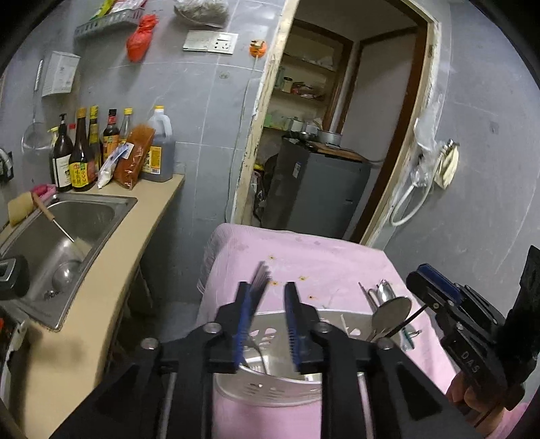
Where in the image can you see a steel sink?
[57, 230]

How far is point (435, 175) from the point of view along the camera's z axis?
63.9cm

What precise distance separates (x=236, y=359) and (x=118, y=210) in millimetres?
522

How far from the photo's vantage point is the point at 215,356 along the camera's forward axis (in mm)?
62

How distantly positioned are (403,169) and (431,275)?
89.3 cm

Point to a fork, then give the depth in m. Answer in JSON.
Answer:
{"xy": [258, 287], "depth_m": 0.113}

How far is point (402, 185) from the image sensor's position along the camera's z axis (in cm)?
82.9

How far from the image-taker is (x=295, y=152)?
1230mm

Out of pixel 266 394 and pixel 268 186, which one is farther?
pixel 268 186

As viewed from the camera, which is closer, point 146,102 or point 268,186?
point 146,102

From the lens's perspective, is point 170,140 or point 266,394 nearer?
point 266,394

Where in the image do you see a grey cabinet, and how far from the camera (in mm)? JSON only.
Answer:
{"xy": [317, 192], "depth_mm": 1208}

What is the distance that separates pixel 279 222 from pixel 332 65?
5.340 feet

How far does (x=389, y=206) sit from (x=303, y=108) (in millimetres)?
1413

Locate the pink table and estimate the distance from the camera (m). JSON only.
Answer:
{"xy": [320, 257], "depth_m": 0.468}

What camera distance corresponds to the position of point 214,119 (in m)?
0.602

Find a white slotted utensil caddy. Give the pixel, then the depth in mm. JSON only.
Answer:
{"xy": [270, 378], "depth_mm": 126}

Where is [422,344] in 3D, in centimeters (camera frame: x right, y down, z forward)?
(32.7, 22.9, 30.3)

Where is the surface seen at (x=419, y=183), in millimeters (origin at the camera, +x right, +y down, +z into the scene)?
(649, -224, 696)

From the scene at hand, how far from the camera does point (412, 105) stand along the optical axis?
66.1 centimetres

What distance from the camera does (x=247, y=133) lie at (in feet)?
2.137

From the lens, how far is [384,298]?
39.0 cm
